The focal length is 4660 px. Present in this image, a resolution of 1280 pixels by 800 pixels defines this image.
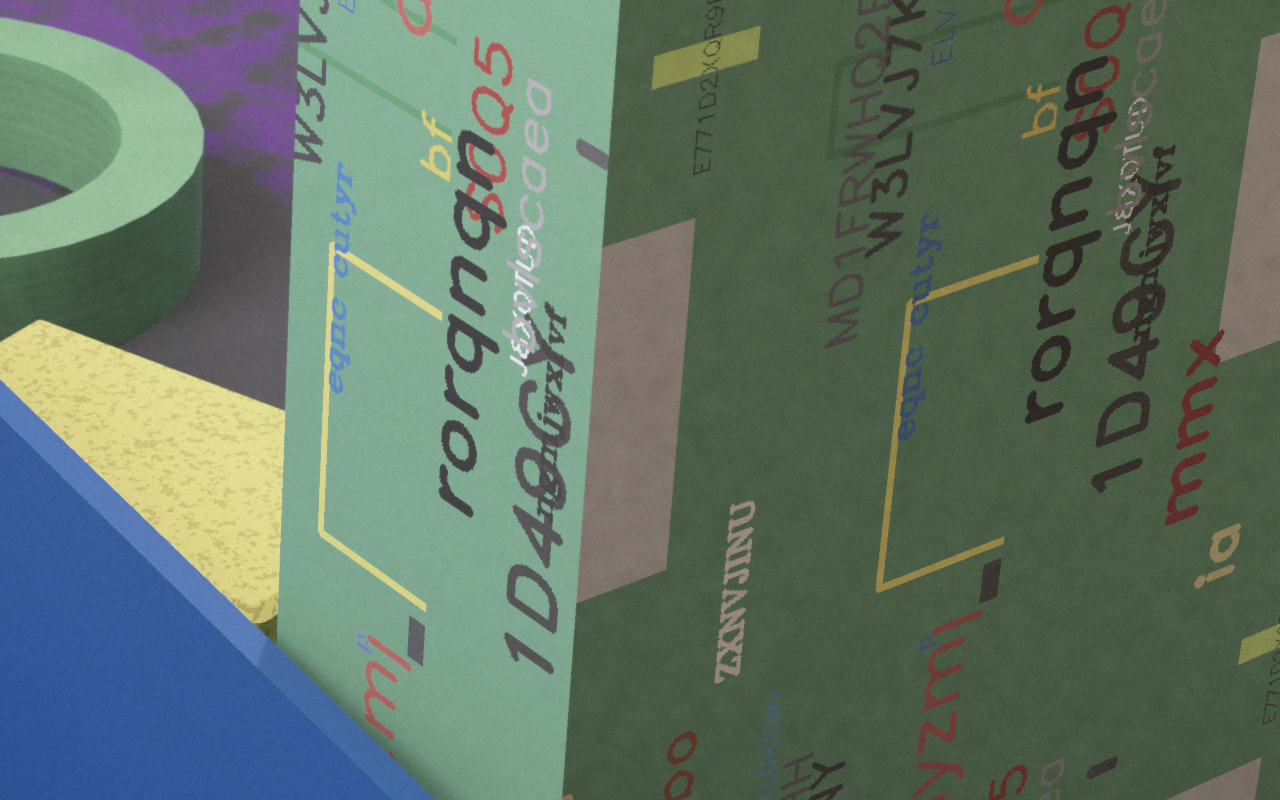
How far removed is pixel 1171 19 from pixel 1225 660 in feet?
0.367

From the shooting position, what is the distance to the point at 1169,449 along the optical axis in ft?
2.090

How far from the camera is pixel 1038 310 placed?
60.5 cm

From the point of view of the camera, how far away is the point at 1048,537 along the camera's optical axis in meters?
0.627

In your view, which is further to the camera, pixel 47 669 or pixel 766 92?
pixel 47 669

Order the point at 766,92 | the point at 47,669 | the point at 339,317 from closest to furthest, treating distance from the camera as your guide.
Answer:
1. the point at 766,92
2. the point at 339,317
3. the point at 47,669

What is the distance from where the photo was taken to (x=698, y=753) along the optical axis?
0.597m

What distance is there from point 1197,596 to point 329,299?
140mm

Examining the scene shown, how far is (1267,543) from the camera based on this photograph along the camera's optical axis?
2.172 ft

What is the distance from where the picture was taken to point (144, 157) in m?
0.855

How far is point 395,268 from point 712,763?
3.04 inches

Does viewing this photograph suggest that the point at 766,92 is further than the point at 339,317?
No

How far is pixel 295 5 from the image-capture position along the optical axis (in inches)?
38.47

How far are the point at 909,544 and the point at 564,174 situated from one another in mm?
87

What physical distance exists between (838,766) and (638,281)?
94mm

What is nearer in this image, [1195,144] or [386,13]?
[386,13]

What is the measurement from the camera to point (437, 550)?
59.0 centimetres

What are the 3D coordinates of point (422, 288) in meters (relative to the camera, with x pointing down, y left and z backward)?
(-0.014, 0.027, -0.577)

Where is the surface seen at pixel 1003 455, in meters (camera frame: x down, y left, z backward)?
(0.007, -0.048, -0.613)

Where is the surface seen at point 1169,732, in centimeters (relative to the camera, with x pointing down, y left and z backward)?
(4.8, -7.6, -66.6)

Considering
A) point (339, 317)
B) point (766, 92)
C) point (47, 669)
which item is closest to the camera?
point (766, 92)

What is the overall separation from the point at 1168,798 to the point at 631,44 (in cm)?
18.6

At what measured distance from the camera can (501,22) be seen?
54.9 centimetres
